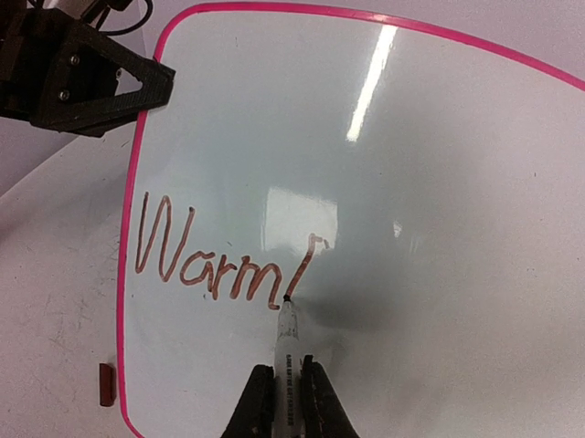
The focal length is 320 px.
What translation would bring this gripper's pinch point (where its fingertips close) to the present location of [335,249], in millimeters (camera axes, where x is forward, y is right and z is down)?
(49, 21, -38)

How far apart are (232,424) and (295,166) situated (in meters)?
0.11

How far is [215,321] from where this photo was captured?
0.521 ft

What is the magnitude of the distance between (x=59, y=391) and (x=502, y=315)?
0.37m

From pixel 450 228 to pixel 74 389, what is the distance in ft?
1.12

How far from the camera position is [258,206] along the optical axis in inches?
5.84

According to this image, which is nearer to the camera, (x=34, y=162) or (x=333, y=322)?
(x=333, y=322)

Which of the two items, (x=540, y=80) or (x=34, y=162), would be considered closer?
(x=540, y=80)

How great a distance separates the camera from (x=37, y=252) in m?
0.35

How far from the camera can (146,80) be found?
14.6cm

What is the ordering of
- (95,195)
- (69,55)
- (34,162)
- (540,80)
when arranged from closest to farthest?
1. (540,80)
2. (69,55)
3. (95,195)
4. (34,162)

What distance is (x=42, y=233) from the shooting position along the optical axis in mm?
378

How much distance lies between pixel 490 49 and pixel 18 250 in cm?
56.5

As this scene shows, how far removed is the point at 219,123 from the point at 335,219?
73mm

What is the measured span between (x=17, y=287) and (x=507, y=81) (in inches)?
20.60

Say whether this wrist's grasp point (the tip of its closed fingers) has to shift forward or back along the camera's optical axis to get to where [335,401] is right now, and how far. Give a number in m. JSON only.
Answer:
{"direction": "back", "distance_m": 0.025}

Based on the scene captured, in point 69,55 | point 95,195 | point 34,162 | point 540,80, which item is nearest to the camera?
point 540,80

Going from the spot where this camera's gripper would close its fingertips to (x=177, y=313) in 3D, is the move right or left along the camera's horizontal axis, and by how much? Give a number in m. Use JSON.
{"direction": "left", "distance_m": 0.062}

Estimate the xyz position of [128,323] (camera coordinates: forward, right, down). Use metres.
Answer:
(0.170, -0.096, 0.063)

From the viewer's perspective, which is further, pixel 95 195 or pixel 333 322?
pixel 95 195

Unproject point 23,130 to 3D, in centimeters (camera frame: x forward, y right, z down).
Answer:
(46.2, -52.4, -18.1)

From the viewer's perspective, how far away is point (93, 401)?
228mm

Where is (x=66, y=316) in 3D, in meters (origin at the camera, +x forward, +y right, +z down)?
(0.290, -0.250, 0.108)

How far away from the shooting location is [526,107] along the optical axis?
0.12 metres

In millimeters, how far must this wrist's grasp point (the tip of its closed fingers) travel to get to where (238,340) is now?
70

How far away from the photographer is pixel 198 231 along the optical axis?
0.16 metres

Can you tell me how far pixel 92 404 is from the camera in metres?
0.22
